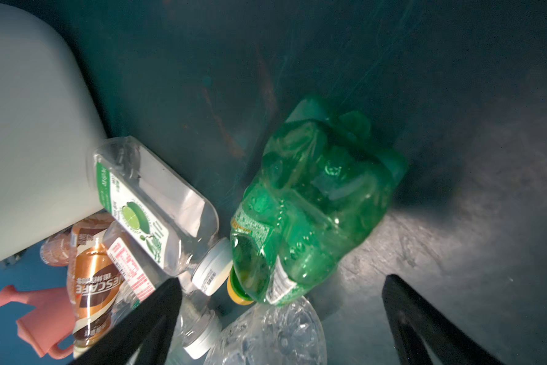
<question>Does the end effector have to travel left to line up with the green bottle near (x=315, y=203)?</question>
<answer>Nope.</answer>
